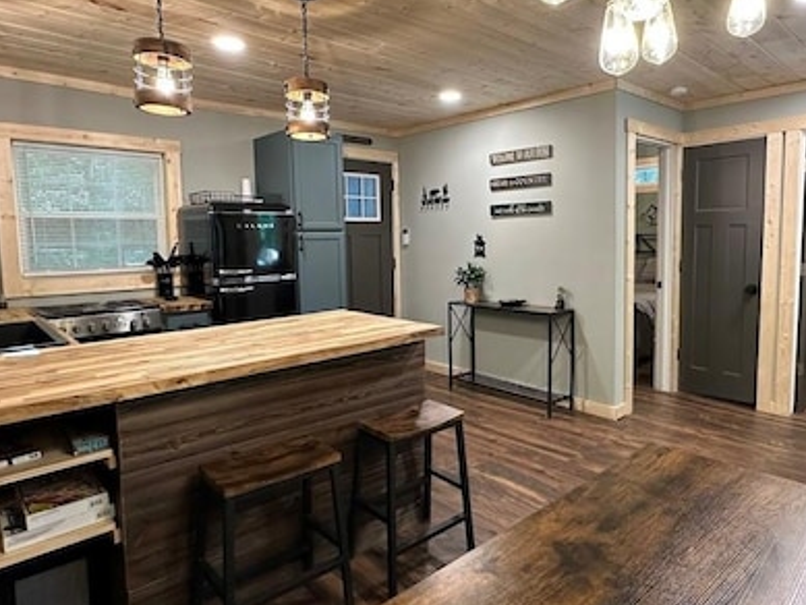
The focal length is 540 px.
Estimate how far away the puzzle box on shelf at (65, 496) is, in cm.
170.3
